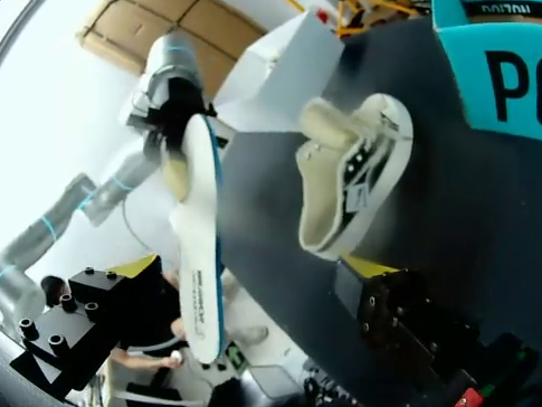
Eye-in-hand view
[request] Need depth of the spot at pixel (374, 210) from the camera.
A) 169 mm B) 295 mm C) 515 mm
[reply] B
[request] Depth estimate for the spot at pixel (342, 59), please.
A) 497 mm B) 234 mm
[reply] A
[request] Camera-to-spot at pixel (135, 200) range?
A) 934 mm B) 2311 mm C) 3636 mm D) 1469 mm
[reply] D
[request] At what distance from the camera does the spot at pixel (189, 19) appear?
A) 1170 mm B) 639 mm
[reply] A
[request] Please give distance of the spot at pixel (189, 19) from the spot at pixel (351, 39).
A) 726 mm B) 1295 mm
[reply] B
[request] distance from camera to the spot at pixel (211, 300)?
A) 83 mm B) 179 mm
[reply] B
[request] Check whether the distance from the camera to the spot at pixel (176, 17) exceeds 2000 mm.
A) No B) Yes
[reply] A
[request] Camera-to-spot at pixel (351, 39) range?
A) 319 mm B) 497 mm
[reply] B
